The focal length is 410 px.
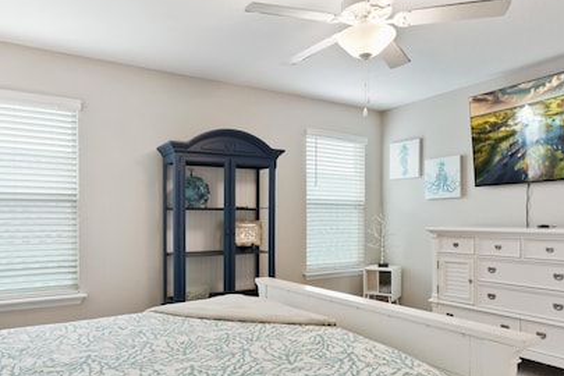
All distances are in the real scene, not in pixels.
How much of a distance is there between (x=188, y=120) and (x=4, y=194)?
5.31 ft

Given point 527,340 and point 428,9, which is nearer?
point 527,340

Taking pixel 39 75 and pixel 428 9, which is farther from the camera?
pixel 39 75

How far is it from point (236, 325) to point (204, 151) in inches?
73.7

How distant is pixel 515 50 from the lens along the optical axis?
340 cm

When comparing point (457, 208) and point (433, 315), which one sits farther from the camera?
point (457, 208)

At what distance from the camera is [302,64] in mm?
3578

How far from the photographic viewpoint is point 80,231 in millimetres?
3156

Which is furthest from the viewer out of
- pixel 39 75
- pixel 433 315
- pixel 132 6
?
pixel 39 75

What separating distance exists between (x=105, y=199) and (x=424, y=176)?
3.30 meters

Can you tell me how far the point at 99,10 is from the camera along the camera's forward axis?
2.61 metres

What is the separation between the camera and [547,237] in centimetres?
312

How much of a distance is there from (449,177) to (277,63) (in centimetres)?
214

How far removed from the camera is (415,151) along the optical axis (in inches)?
184

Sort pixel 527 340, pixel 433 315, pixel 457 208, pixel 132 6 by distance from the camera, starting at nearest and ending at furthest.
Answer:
pixel 527 340 → pixel 433 315 → pixel 132 6 → pixel 457 208

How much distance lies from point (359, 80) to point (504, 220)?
186 centimetres

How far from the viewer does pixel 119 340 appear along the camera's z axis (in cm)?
163

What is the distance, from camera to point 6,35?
2.89 m

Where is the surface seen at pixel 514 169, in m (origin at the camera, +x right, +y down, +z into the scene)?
(2.04, -0.14, 3.77)

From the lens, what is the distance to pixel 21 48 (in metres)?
3.05

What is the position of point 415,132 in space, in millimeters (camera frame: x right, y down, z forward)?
(1469, -586, 4727)

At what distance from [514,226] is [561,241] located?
0.75 meters

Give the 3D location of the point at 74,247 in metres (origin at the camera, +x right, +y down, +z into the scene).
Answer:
(-1.67, 0.48, 3.14)
